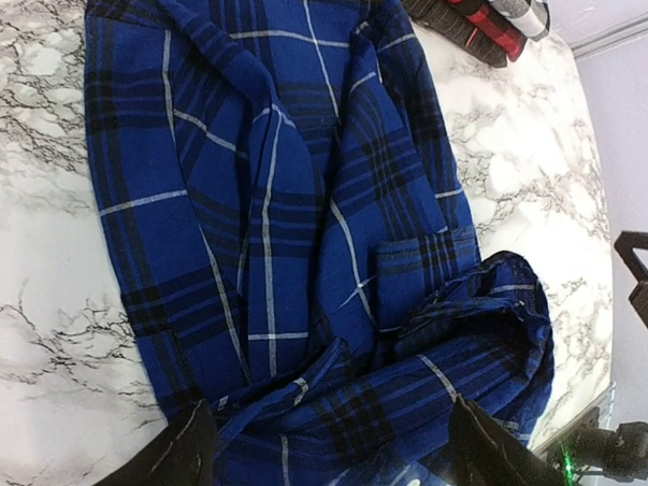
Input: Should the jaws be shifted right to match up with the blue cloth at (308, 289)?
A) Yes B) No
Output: B) No
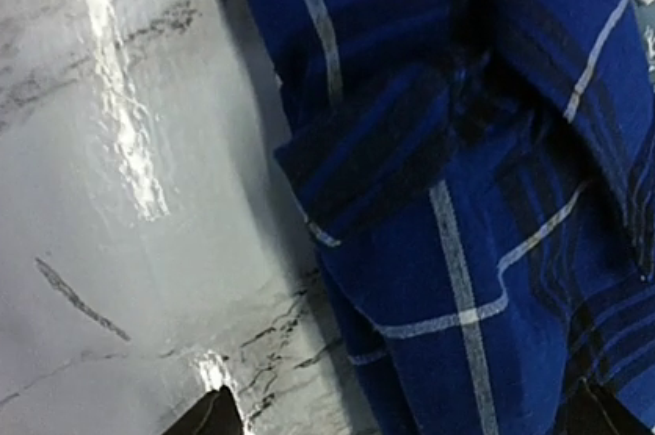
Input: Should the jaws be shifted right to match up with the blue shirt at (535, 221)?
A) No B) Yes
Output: B) Yes
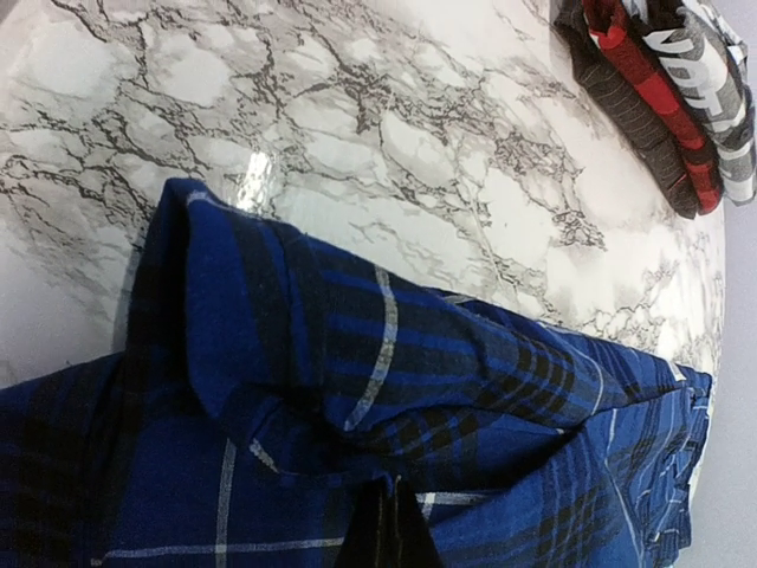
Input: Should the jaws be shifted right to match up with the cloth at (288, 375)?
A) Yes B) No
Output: B) No
